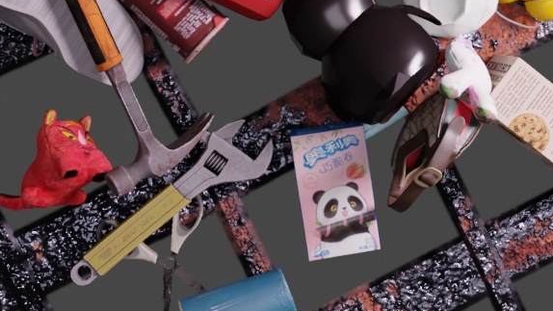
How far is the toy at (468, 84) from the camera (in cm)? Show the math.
Edges: (445, 48), (496, 118)
Actual size: about 9.5 cm
Size in the image = sqrt((496 - 445)^2 + (118 - 48)^2) = 87 px
Focal length: about 880 px
Distance from the camera = focal length * actual size / size in the image = 880 * 9.5 / 87 = 96.1 cm
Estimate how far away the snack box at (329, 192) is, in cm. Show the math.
Edges: (327, 126), (344, 255)
Actual size: about 15.3 cm
Size in the image = sqrt((344 - 327)^2 + (255 - 126)^2) = 130 px
Distance from the camera = focal length * actual size / size in the image = 880 * 15.3 / 130 = 103.6 cm
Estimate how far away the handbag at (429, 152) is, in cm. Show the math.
Edges: (469, 104), (388, 204)
Actual size: about 14.3 cm
Size in the image = sqrt((469 - 388)^2 + (204 - 104)^2) = 129 px
Distance from the camera = focal length * actual size / size in the image = 880 * 14.3 / 129 = 97.6 cm
